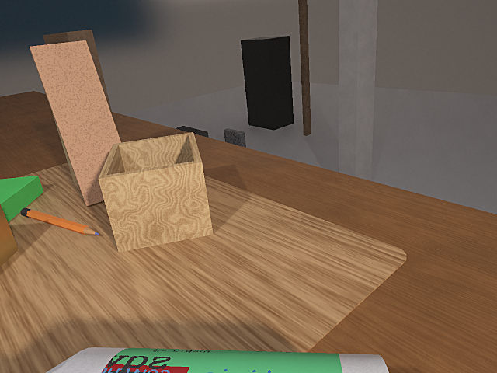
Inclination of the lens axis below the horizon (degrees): 24
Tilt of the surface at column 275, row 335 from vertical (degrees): 90
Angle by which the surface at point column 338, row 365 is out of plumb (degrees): 69
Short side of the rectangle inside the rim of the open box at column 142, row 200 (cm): 7.1
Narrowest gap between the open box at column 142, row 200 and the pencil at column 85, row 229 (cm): 2.0
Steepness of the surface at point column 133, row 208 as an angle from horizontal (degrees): 90
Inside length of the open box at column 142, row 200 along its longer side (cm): 8.8
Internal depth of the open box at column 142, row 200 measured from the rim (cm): 6.4
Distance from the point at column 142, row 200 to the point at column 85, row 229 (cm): 8.3
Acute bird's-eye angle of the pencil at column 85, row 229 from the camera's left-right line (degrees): 31
